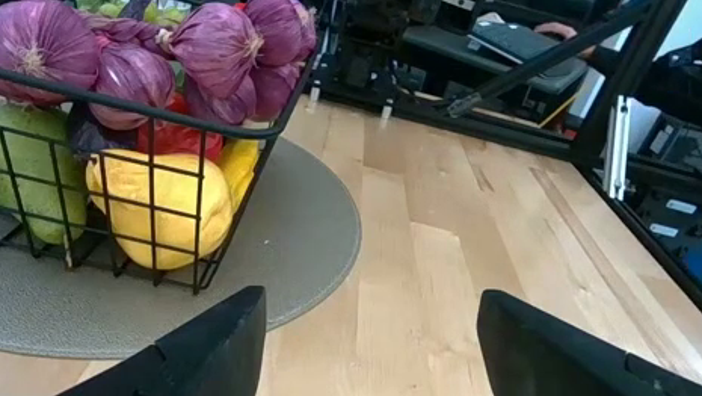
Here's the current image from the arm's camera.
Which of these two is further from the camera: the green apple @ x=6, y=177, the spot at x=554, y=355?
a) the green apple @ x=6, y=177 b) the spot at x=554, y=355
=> a)
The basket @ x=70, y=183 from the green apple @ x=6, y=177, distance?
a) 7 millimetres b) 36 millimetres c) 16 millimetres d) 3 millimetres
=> b)
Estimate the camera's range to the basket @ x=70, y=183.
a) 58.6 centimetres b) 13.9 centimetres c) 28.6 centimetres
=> c)
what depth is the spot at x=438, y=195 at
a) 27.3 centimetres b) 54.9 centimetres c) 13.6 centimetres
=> b)
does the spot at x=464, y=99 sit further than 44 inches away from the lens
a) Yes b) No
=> b)
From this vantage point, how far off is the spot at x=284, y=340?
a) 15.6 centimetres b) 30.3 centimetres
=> b)
